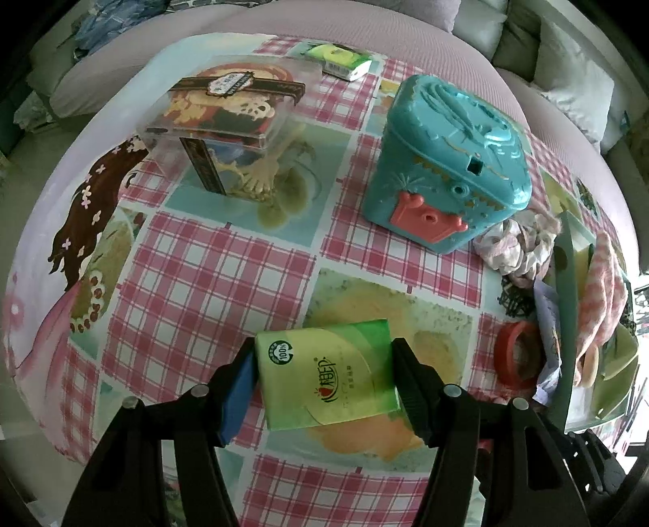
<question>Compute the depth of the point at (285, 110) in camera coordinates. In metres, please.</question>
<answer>around 0.113 meters</answer>
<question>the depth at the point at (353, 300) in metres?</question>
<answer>around 0.148 meters</answer>
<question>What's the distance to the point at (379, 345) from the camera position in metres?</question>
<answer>around 0.110 meters</answer>
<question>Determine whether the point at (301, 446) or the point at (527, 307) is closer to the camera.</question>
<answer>the point at (301, 446)</answer>
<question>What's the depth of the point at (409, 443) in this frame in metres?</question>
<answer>around 0.126 meters</answer>
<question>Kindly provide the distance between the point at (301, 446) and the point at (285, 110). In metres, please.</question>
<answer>around 0.190 meters</answer>
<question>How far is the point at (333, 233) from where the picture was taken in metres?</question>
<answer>around 0.159 meters</answer>
